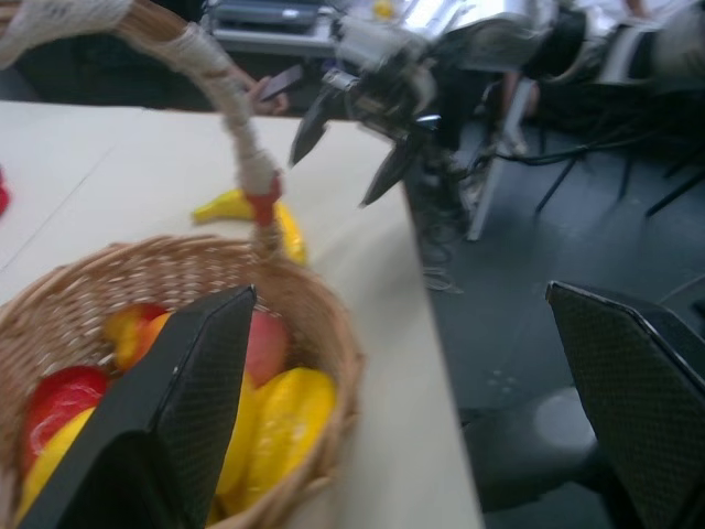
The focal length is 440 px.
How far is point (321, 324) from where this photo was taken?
24.8cm

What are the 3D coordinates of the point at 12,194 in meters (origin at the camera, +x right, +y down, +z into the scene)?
(-0.382, -0.081, 0.482)

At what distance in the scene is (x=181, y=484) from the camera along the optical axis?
0.198ft

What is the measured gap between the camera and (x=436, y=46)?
11.38 inches

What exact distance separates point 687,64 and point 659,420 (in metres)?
0.351

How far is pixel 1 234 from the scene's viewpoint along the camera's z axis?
0.431 metres

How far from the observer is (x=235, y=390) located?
0.084 metres

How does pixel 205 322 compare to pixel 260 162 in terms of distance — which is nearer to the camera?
pixel 205 322

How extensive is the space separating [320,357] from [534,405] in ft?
0.983

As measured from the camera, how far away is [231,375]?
0.271 ft

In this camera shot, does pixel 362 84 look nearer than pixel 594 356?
No

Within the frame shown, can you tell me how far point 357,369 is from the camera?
206 millimetres

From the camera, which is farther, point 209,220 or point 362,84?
point 209,220

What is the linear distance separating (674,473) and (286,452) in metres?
0.173

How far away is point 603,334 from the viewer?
8.0cm

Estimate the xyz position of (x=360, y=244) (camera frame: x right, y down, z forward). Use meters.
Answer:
(0.008, -0.023, 0.455)

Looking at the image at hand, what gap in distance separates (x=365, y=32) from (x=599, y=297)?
25.4 centimetres

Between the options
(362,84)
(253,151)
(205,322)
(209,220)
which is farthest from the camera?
(209,220)

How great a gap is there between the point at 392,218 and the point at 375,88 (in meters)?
0.208

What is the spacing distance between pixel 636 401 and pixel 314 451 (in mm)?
123

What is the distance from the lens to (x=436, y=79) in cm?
30.7

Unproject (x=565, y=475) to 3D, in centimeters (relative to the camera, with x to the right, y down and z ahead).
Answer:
(20.5, 20.3, 41.5)

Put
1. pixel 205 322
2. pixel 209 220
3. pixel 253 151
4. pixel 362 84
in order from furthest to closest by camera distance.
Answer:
pixel 209 220 > pixel 362 84 > pixel 253 151 > pixel 205 322
